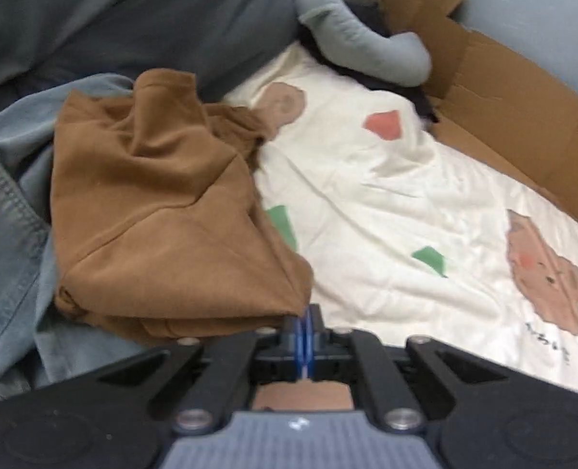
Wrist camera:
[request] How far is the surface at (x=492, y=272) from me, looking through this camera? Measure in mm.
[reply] 445 millimeters
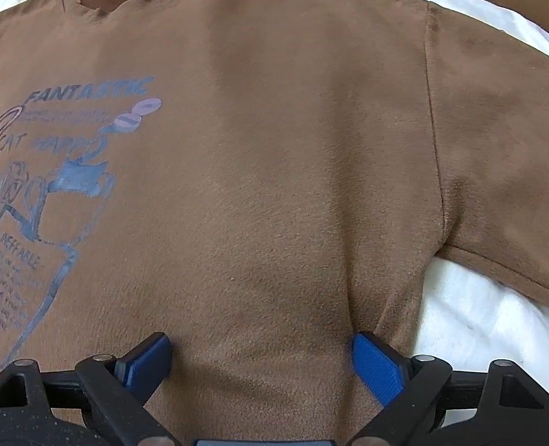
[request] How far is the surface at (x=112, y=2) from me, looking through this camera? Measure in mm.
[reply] 300 millimeters
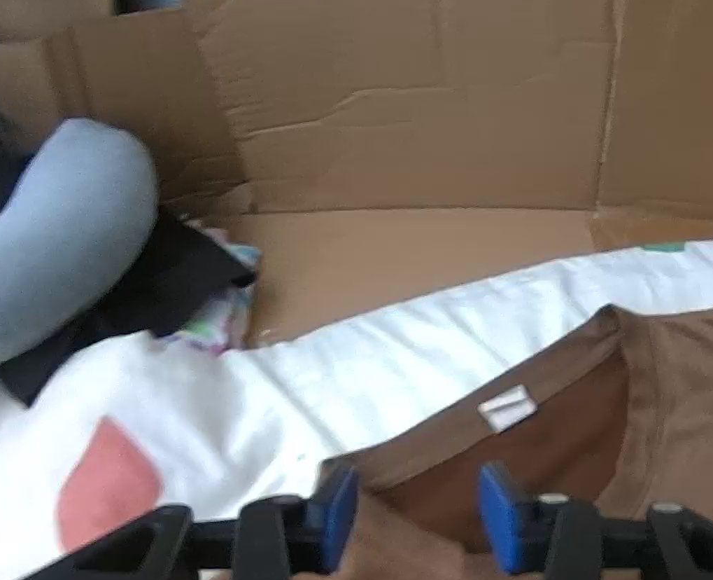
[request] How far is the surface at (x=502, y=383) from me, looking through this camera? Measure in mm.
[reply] 268 millimeters
